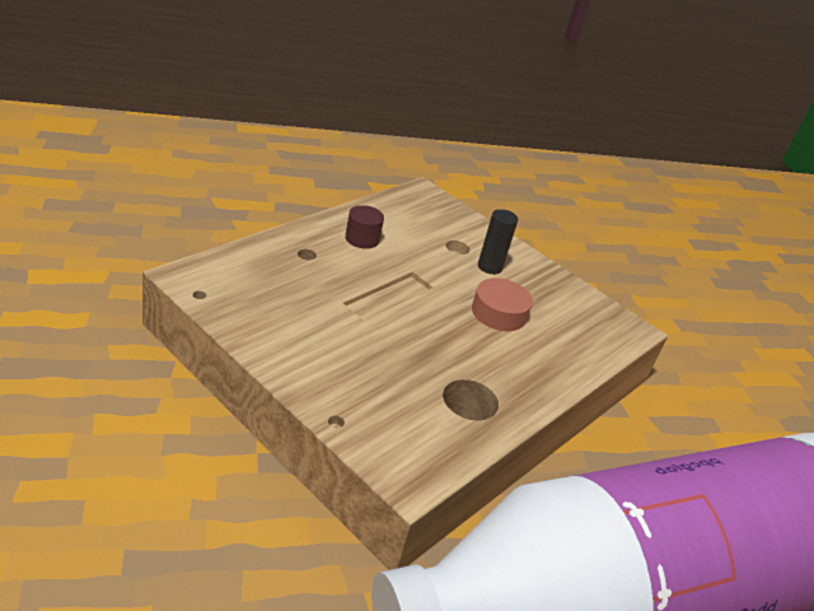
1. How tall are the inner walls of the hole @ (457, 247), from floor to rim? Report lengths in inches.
0.3
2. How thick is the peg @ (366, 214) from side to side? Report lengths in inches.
0.7
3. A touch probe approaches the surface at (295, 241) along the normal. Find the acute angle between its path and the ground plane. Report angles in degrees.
90
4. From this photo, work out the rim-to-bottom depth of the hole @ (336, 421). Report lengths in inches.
0.2
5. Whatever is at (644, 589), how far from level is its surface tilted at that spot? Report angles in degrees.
45
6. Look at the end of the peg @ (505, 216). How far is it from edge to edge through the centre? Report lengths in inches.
0.6
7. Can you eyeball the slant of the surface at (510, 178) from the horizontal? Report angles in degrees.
0
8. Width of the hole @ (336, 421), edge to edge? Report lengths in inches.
0.3
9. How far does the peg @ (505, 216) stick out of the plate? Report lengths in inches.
1.3
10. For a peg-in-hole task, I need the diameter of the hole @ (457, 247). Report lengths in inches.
0.5
